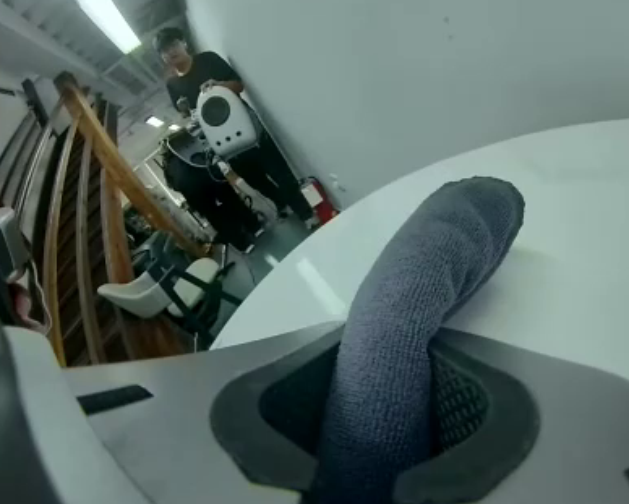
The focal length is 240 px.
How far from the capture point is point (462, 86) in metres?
0.293

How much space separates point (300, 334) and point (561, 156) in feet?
0.867

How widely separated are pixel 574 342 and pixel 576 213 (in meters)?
0.100

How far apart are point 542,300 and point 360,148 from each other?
781 mm

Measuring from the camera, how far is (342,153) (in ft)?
3.098

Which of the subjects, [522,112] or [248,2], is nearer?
[522,112]

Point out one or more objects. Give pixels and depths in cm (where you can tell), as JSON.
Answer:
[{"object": "cloth", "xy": [425, 266], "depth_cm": 8.5}, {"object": "table", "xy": [621, 282]}]

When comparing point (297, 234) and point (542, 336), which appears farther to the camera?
point (297, 234)

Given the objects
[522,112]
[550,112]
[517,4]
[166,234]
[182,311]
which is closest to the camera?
[517,4]

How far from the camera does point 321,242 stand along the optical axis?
11.97 inches

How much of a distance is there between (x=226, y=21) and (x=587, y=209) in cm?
163.8

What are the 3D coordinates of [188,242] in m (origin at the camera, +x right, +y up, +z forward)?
(-1.254, 0.067, 2.461)

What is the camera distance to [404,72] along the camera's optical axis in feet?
1.242

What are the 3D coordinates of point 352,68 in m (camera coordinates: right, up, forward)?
(0.074, 0.455, 0.507)

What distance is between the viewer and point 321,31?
0.490 m

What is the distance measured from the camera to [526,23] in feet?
0.462

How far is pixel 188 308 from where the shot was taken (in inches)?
50.16

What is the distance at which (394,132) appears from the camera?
553 millimetres
